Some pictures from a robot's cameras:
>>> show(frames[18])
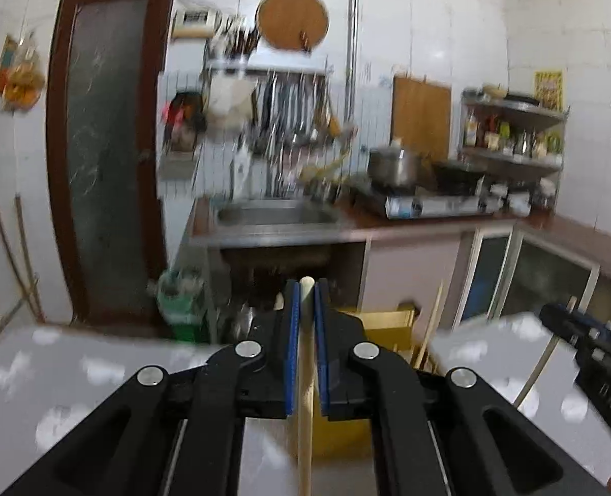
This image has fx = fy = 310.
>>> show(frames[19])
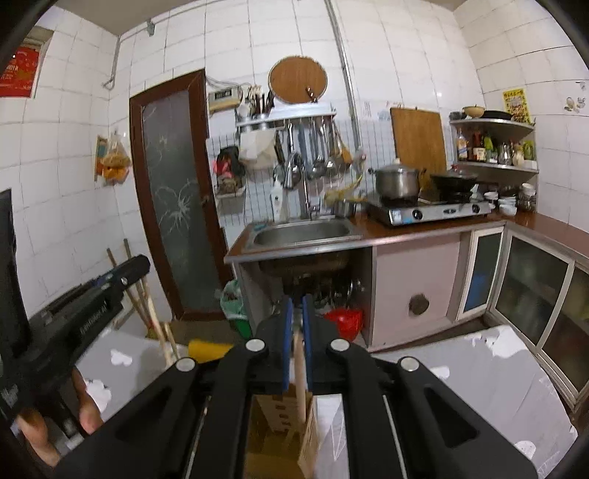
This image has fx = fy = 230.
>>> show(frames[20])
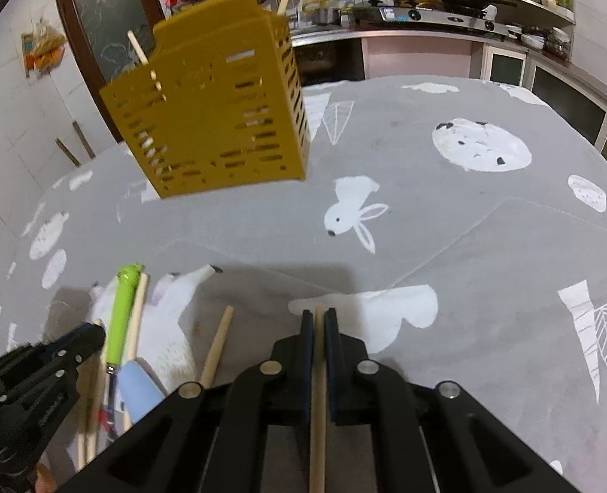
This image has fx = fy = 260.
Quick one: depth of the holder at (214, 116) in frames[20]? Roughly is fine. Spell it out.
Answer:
one hundred sixty-eight millimetres
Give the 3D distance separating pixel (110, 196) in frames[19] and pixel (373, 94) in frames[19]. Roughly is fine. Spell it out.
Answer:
two thousand twenty-five millimetres
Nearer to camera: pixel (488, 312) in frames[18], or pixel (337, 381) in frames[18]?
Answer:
pixel (337, 381) in frames[18]
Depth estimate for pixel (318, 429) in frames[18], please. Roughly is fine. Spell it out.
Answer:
two hundred seventy-five millimetres
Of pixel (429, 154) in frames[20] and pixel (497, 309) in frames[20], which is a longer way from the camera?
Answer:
pixel (429, 154) in frames[20]
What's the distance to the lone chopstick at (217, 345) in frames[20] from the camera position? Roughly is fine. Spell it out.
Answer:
one hundred thirty-two millimetres
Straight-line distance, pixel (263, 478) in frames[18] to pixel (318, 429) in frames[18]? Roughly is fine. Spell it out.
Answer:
ninety-six millimetres
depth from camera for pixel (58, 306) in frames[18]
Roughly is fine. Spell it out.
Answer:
one thousand four hundred six millimetres
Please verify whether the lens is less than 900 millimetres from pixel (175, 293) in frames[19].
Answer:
nope
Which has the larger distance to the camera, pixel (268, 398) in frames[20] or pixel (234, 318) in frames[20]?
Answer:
pixel (234, 318) in frames[20]
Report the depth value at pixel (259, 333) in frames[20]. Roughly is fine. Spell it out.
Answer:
one hundred thirty-seven millimetres
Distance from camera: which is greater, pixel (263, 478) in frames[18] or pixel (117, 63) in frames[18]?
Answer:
pixel (117, 63) in frames[18]
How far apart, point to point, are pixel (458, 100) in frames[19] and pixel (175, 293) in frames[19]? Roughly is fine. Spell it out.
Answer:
two thousand seven hundred seventy-seven millimetres
